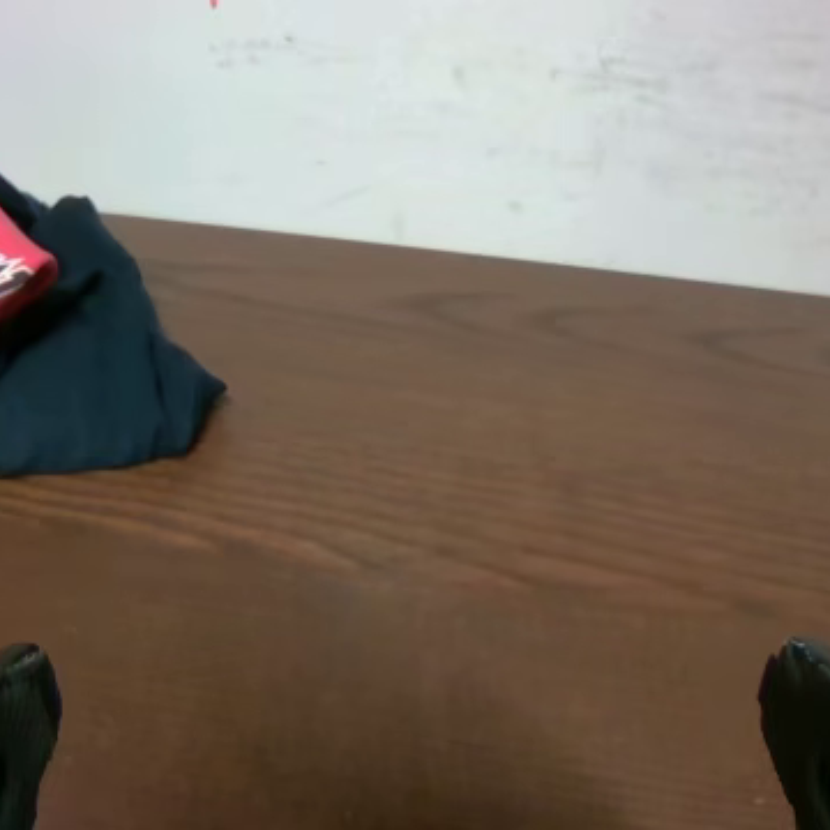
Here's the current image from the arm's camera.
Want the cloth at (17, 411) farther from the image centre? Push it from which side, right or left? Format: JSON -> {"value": "right"}
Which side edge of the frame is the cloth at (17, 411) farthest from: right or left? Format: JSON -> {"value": "right"}
